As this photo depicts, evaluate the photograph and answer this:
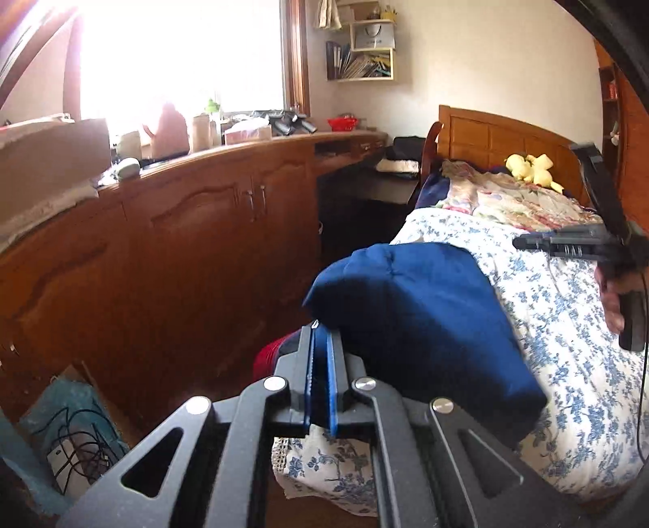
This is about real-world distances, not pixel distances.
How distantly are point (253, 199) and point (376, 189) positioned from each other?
2.604 ft

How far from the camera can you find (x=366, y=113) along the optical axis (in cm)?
184.2

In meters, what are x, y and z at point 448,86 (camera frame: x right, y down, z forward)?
(1.011, -1.475, 1.405)

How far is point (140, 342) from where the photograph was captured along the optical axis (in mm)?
455

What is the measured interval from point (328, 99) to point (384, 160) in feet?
2.409

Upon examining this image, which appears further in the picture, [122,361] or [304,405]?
[122,361]

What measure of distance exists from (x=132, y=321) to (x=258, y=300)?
46.5cm

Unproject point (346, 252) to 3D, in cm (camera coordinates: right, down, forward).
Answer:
(13.2, -9.4, 136.9)

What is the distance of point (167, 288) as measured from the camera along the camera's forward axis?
1.684 ft

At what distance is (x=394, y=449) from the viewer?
1.99 inches

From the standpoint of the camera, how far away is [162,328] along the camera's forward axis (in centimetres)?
51.3

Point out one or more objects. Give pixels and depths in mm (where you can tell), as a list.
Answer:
- long wooden cabinet [183,227]: 525 mm
- headboard [498,139]: 1361 mm
- bed [568,366]
- yellow plush toy [530,167]
- large navy blue garment [426,317]
- floral quilt [520,204]: 977 mm

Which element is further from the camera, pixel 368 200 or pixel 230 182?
pixel 368 200

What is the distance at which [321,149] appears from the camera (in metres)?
1.150

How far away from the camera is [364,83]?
66.65 inches

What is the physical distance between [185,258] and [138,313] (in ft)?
0.593

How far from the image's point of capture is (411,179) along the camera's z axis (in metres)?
1.377

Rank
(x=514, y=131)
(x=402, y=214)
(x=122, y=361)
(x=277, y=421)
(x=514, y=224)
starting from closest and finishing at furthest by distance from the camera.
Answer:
(x=277, y=421) → (x=122, y=361) → (x=514, y=224) → (x=402, y=214) → (x=514, y=131)
